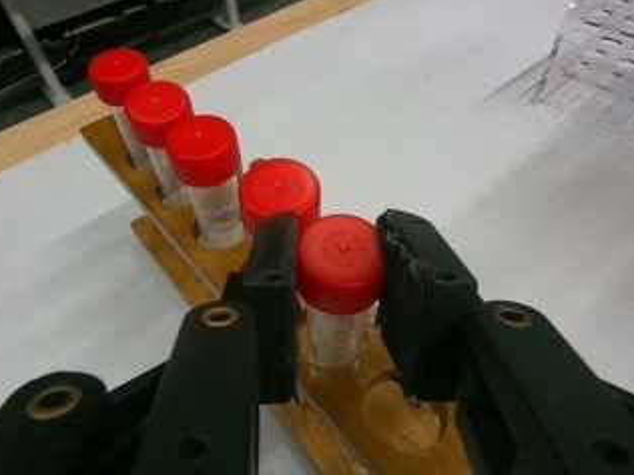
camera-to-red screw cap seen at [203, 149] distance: 12.6 cm
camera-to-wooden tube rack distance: 11.6 cm
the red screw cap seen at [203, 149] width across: 2.0 cm
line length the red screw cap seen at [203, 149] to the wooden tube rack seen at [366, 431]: 9.0 cm
